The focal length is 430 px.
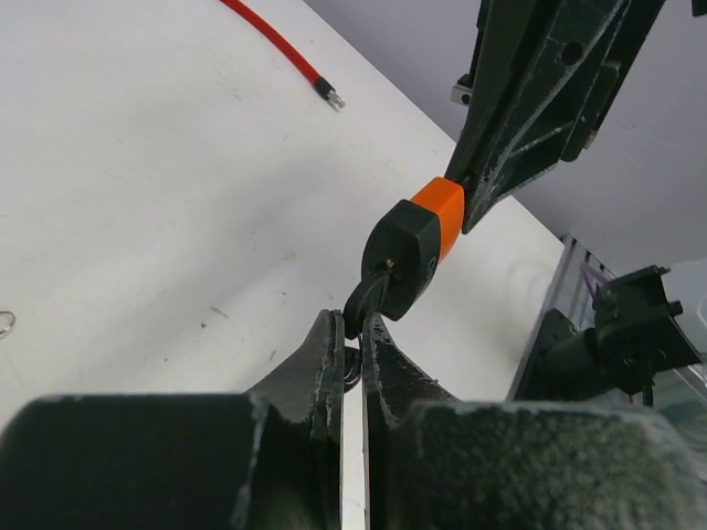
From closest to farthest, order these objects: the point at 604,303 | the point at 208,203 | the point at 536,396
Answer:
the point at 208,203 < the point at 604,303 < the point at 536,396

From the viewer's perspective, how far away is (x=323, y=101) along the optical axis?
1.787ft

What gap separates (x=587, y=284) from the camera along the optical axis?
2.025ft

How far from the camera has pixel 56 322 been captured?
26.1 centimetres

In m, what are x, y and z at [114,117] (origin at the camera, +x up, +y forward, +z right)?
(0.131, 0.370, -0.206)

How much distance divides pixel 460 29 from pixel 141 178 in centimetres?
50.7

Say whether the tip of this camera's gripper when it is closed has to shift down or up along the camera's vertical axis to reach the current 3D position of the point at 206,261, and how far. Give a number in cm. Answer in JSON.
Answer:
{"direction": "up", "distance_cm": 2.4}

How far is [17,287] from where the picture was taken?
0.261 meters

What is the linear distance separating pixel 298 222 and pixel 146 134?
0.502ft

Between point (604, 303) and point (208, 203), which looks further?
point (604, 303)

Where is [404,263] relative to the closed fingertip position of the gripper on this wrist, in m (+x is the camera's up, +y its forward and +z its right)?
(0.020, 0.004, 0.018)

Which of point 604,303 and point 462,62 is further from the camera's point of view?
point 462,62

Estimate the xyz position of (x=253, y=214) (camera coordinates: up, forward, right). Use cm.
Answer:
(4.9, 38.5, -8.9)

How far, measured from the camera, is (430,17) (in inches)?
25.00

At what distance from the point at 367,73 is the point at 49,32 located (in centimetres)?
40.2

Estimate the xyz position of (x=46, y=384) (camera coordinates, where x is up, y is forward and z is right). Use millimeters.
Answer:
(-65, 242, -173)

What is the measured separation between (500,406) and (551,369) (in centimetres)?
45.8

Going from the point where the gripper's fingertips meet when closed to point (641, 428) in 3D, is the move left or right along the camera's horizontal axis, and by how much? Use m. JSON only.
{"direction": "right", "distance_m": 0.022}

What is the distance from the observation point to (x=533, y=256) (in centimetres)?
58.6

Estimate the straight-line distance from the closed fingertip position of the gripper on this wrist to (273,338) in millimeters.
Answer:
192

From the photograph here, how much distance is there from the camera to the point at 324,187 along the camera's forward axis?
0.453m

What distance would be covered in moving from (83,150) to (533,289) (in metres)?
0.496

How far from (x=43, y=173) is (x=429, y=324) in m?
0.339

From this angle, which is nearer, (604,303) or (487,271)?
(604,303)

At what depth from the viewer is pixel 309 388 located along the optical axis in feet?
0.274

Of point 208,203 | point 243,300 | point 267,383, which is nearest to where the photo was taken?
point 267,383

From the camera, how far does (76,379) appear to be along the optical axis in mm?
250
